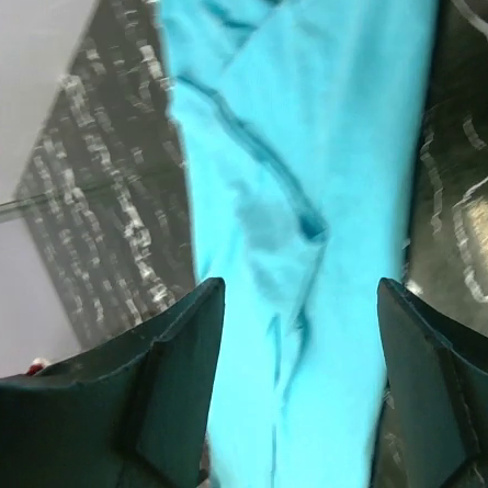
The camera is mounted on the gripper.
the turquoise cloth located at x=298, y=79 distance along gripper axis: 13.8 centimetres
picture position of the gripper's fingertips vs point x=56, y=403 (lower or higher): higher
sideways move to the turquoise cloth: left by 0.1 centimetres
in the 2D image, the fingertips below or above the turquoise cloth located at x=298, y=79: below
